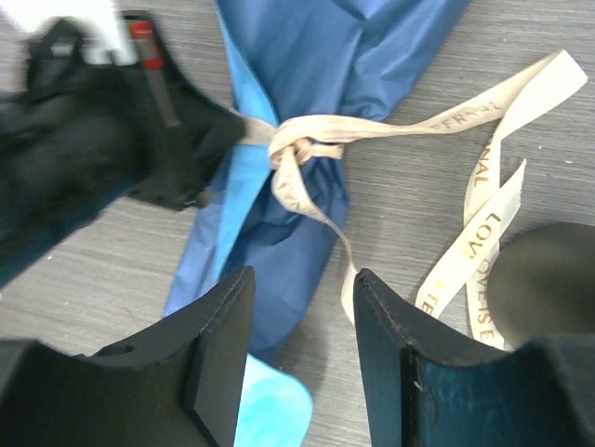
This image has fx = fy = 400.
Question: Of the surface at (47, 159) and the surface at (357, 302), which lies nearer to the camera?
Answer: surface at (357, 302)

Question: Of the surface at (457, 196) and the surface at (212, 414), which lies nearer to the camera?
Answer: surface at (212, 414)

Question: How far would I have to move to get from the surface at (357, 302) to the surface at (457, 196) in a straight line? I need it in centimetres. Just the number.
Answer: 19.8

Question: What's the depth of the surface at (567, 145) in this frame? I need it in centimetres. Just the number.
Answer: 27.8

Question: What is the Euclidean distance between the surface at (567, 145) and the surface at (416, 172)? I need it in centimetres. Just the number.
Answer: 10.5

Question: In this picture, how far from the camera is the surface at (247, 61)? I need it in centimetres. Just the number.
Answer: 28.0

